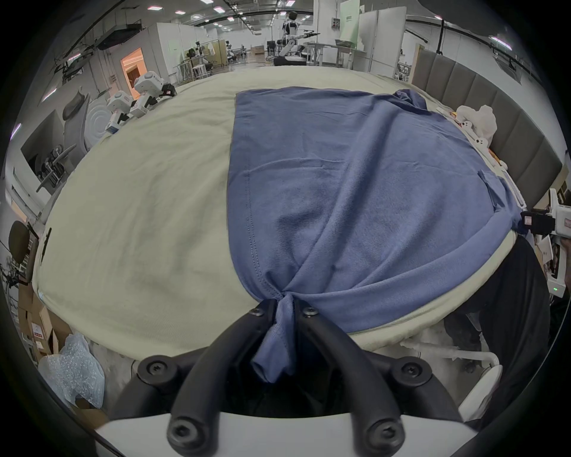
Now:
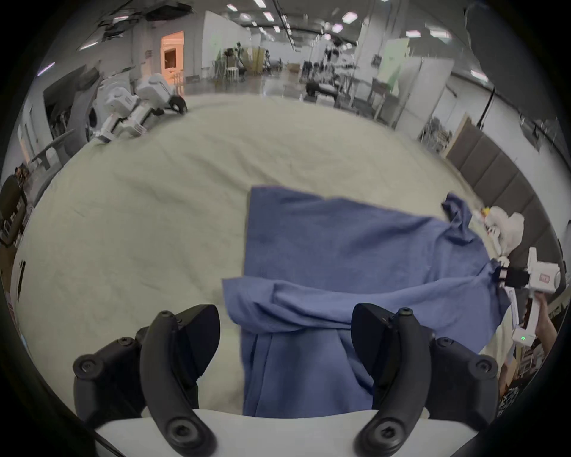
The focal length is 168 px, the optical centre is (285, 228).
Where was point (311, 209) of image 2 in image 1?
[273, 94]
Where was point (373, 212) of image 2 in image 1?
[316, 92]
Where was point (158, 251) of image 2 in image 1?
[185, 126]
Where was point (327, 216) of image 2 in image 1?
[283, 95]
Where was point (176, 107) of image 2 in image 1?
[168, 92]
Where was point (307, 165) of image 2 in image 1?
[270, 87]
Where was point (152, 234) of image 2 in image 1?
[179, 125]
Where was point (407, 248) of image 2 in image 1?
[346, 102]
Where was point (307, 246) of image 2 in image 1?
[271, 103]
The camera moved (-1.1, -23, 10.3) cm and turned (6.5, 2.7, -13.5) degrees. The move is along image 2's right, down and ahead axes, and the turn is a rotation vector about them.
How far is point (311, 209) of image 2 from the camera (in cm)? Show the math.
In image 1: (273, 94)
Lens distortion: too large to triangulate
Depth by eye ≈ 21.8 cm
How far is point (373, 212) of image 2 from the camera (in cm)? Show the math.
In image 1: (316, 92)
Lens distortion: too large to triangulate
Depth by eye ≈ 23.5 cm
